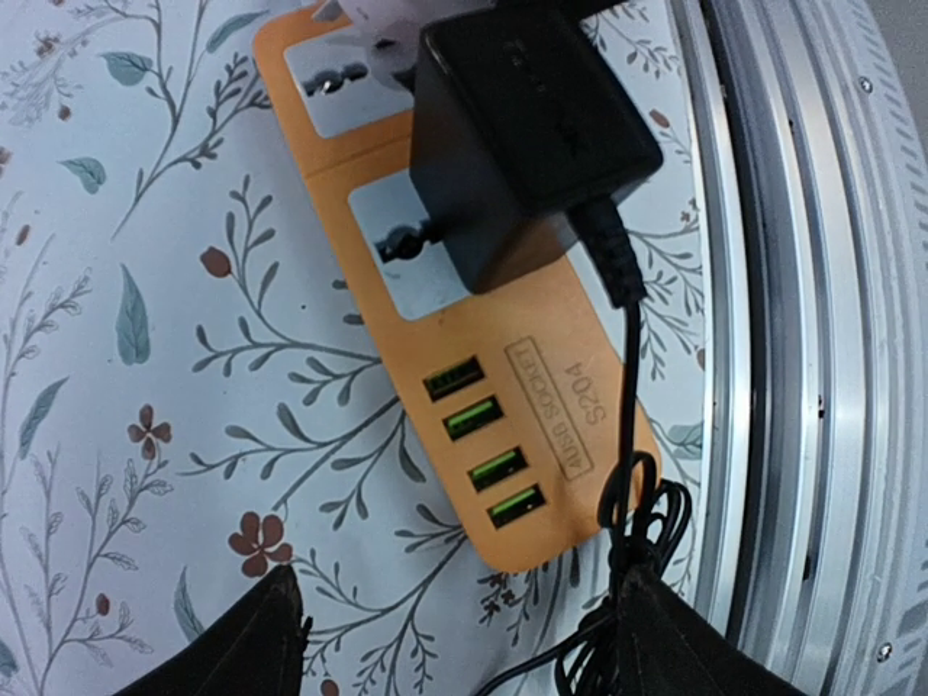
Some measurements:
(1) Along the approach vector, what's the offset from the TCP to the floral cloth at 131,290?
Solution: 6.1 centimeters.
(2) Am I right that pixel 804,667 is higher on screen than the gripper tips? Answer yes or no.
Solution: No.
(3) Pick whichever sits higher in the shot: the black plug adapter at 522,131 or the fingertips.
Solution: The black plug adapter at 522,131.
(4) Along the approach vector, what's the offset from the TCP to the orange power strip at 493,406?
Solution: 2.7 centimeters.
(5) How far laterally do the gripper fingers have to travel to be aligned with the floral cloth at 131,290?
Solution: Left: 10.2 centimeters.
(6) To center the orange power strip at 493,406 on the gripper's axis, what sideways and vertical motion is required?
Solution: Right: 0.7 centimeters, up: 3.0 centimeters.
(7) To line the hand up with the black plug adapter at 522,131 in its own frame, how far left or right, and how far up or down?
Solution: Right: 0.8 centimeters, up: 8.6 centimeters.
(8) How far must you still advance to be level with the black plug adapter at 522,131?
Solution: 0.6 centimeters.
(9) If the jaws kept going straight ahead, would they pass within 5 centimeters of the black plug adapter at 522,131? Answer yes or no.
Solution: No.
